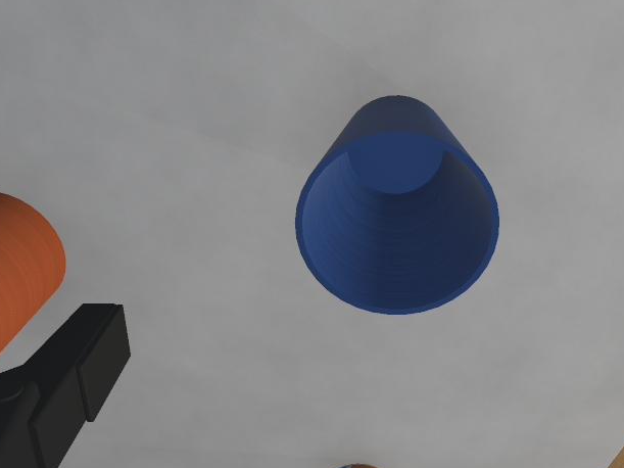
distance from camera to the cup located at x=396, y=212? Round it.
About 35 cm from the camera.
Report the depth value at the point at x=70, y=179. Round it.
It's roughly 39 cm from the lens.
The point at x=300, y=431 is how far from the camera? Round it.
Looks like 46 cm.
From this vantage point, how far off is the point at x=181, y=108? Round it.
36 cm or so.
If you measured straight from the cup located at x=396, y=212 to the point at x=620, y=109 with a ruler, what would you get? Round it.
I'd say 13 cm.
